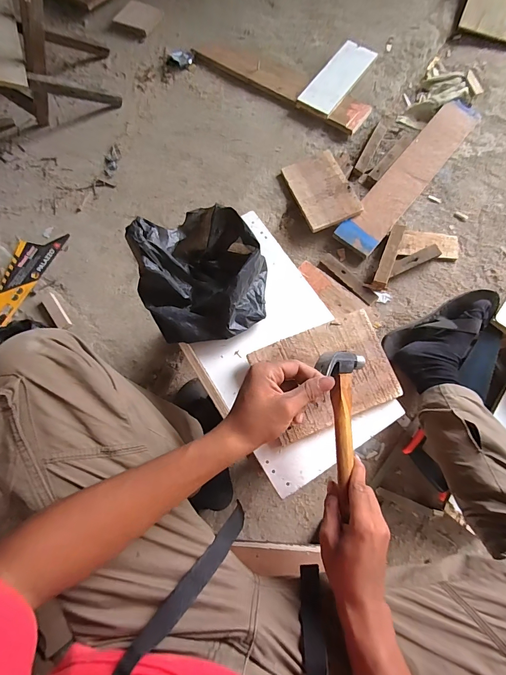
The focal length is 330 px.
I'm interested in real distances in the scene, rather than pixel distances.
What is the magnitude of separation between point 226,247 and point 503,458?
549 millimetres

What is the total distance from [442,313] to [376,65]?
77.3cm

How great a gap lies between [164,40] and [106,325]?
928mm

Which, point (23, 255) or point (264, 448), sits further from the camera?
point (23, 255)

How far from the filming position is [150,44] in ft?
3.37

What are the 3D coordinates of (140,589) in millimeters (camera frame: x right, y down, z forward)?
(-123, 277, 364)

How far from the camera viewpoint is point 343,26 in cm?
100.9

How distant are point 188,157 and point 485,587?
3.455ft

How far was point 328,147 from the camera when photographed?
904 millimetres

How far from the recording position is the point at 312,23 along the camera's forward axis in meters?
1.02

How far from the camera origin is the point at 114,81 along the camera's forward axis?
997 mm

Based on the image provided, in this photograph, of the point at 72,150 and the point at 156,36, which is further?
the point at 156,36

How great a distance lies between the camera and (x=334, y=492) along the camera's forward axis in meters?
0.42

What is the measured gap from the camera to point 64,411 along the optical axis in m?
0.37

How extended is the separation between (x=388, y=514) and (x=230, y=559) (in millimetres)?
415

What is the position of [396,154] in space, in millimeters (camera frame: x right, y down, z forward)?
(392, -500, 905)

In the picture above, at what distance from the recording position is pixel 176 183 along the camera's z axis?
0.90 m

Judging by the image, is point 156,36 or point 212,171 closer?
point 212,171

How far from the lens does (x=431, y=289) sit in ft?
2.69

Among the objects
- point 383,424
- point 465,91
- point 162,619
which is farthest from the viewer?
point 465,91

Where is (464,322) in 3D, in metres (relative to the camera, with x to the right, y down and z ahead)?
(0.452, -0.031, 0.708)

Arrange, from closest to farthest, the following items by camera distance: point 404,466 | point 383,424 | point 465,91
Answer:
point 383,424
point 404,466
point 465,91

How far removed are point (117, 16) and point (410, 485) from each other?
62.37 inches
